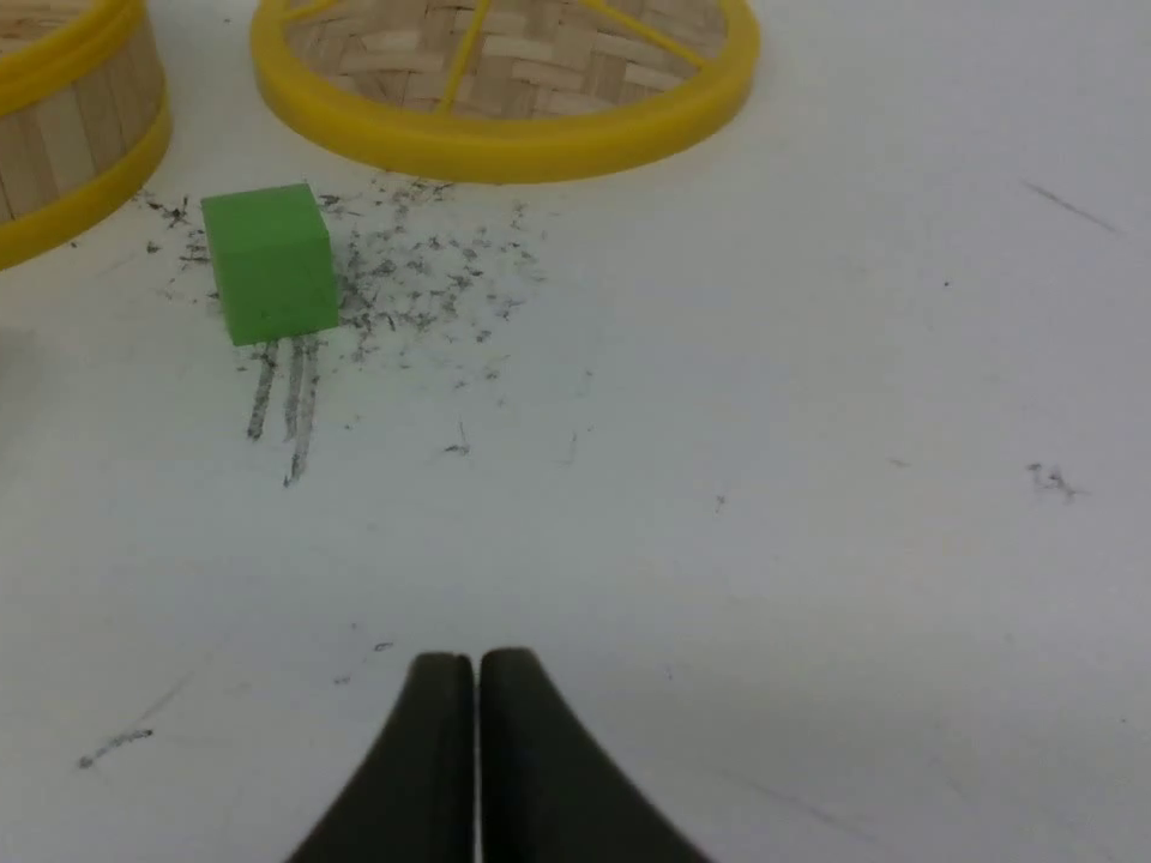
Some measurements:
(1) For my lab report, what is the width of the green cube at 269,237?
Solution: 3.5 centimetres
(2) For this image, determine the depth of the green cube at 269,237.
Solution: 31.9 centimetres
